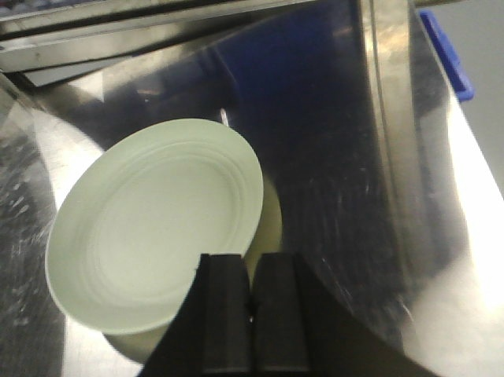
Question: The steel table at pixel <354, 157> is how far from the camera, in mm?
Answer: About 357 mm from the camera.

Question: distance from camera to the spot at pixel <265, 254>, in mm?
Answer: I'd estimate 111 mm.

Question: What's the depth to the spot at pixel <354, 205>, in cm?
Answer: Around 32.8 cm.

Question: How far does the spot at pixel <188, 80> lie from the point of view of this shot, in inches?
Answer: Maybe 20.4 in.

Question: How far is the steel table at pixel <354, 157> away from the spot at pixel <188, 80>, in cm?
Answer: Close to 26.5 cm.

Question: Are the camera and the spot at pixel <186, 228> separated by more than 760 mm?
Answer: No.

